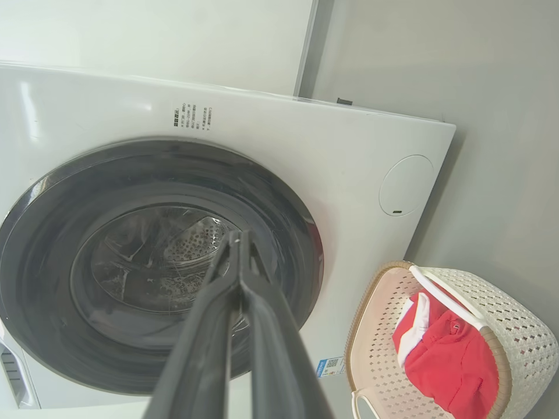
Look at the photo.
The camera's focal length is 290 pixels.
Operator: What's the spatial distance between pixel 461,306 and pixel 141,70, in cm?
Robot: I'd say 87.4 cm.
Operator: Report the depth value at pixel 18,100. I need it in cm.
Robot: 30.9 cm from the camera.
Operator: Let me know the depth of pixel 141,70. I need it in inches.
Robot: The camera is 30.2 in from pixel 141,70.
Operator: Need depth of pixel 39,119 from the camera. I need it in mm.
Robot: Its depth is about 322 mm.
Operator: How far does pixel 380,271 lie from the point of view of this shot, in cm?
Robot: Maybe 45.7 cm.
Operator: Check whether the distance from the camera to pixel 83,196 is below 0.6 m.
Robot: yes
